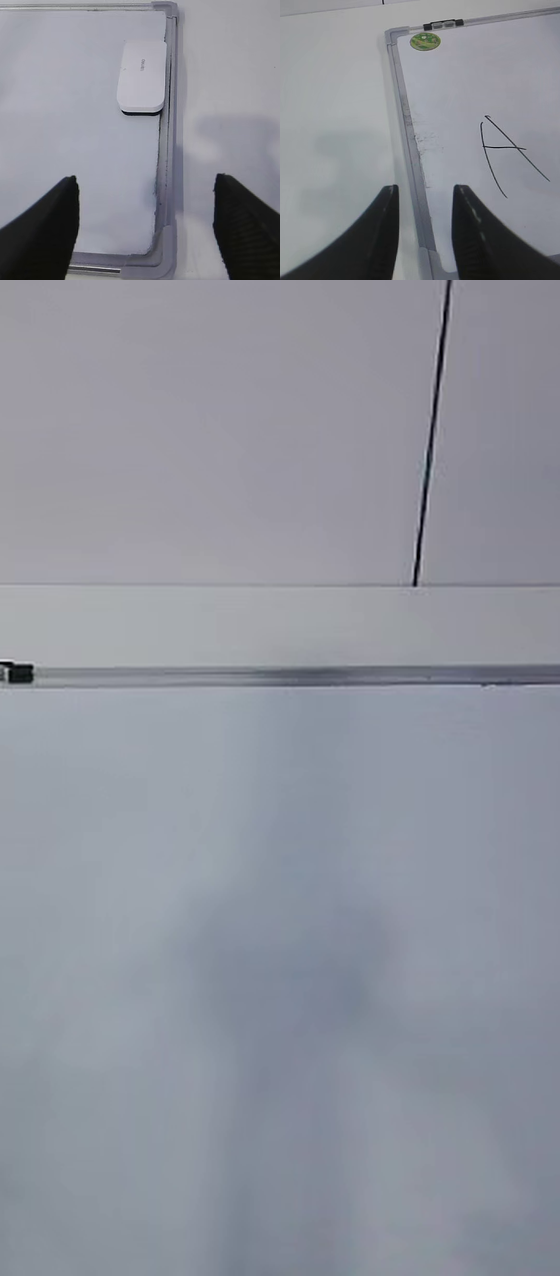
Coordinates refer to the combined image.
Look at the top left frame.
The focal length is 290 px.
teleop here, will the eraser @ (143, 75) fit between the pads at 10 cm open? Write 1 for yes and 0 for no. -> 1
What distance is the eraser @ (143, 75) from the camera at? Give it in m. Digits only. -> 0.388
